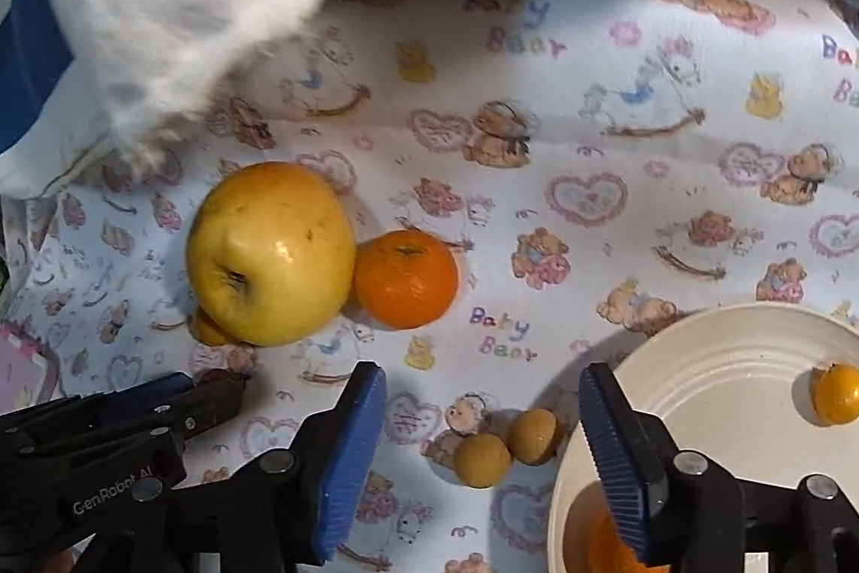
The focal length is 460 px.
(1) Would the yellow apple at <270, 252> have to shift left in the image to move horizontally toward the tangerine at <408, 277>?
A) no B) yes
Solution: A
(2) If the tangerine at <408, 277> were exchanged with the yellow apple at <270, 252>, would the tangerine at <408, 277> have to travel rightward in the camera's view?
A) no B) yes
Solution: A
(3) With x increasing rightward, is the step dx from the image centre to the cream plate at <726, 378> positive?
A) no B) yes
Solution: B
